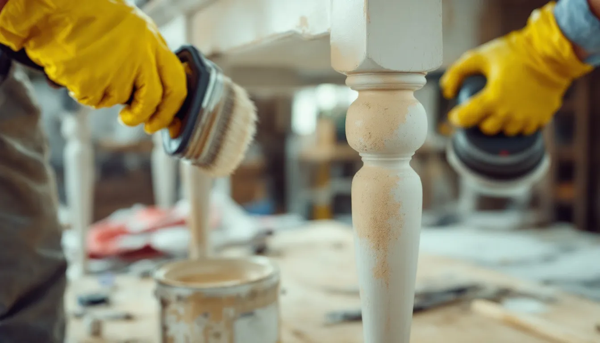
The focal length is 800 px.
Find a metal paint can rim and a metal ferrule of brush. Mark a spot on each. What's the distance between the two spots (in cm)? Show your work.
Metal paint can rim: pixel (201, 265), depth ≈ 80.5 cm
Metal ferrule of brush: pixel (197, 109), depth ≈ 68.9 cm
Offset across the image ≈ 14.9 cm
Depth offset = 80.5 − 68.9 = 11.6 cm
Straight-line distance = √(offset across the image² + depth offset²) = √(14.9² + 11.6²) = 18.9 cm
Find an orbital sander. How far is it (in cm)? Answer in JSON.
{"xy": [495, 154], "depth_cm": 89.8}
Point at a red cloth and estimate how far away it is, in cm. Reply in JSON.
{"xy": [130, 232], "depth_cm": 129.3}
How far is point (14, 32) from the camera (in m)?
0.644
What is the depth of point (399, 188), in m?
0.626
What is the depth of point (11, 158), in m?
0.748
